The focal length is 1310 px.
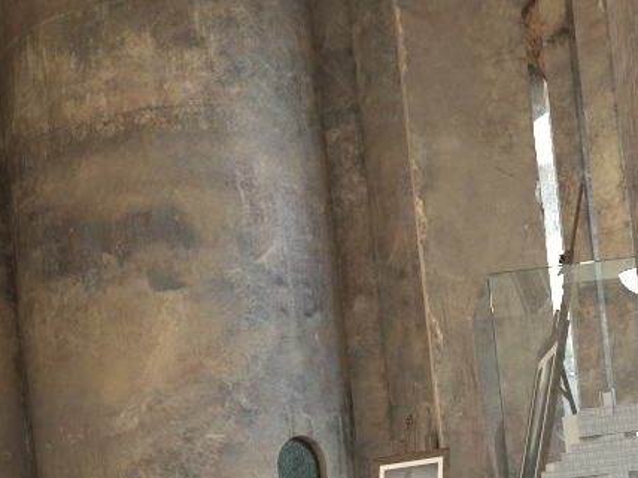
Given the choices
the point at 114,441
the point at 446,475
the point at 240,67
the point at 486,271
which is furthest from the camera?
the point at 240,67

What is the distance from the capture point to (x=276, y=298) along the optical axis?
19.1 m

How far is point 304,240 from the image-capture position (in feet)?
64.9

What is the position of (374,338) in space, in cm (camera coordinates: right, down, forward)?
(86, 152, 2032)

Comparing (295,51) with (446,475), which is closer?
(446,475)

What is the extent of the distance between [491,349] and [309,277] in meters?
6.57

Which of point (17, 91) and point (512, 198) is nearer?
point (512, 198)

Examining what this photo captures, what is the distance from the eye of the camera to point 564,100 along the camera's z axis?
1328 centimetres

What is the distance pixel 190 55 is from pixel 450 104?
8.01 metres

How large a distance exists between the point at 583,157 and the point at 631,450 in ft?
63.8

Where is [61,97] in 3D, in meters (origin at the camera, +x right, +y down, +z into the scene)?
(-3.71, -1.98, 19.70)

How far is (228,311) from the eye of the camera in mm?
18726

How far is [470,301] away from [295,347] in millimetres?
7545

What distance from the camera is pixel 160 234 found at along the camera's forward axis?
1887 centimetres

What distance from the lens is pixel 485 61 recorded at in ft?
40.5

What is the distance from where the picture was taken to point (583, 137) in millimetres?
13133

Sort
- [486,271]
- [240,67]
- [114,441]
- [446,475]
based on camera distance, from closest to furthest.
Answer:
[446,475] < [486,271] < [114,441] < [240,67]

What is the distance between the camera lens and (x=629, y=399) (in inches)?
2243

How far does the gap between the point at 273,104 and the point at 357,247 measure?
249 cm

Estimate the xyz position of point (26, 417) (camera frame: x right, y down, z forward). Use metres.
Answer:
(-4.55, 2.72, 20.17)

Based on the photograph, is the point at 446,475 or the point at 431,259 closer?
the point at 446,475

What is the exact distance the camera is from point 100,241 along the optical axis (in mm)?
19014

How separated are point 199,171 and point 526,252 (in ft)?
26.7
